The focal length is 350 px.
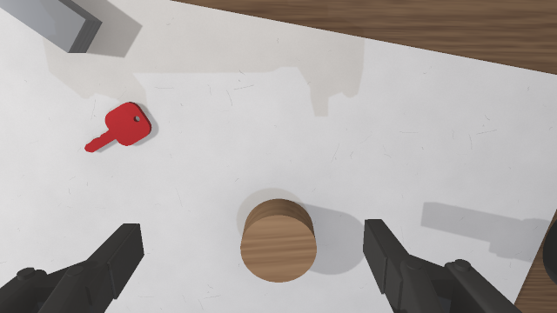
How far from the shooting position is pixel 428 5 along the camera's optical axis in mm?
214

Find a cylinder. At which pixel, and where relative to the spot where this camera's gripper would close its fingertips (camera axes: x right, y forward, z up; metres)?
(278,241), offset (0.011, 0.083, -0.022)

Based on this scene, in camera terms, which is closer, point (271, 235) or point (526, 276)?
point (271, 235)

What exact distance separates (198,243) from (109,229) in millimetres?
66

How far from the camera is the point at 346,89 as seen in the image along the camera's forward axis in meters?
0.23

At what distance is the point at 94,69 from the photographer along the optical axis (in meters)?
0.22

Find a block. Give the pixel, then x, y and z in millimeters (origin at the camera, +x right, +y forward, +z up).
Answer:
[57,22], at (-125, 197, 76)

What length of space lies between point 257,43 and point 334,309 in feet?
0.68

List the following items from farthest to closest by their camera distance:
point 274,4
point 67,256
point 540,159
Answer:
point 67,256
point 540,159
point 274,4

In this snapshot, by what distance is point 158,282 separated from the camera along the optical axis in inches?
10.59

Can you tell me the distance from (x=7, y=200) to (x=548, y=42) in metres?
0.38

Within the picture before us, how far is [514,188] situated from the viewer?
245 millimetres

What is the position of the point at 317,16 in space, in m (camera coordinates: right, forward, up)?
(0.024, 0.216, 0.086)

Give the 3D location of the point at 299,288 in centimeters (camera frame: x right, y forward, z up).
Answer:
(1.6, 27.0, -10.1)

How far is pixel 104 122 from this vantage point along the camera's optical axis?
0.766 feet

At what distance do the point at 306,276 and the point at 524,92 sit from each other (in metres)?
0.20

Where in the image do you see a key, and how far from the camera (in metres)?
(123, 127), 0.231 metres

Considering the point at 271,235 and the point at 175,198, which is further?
the point at 175,198

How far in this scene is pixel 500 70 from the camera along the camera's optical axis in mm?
222

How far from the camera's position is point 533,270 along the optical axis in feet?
0.88
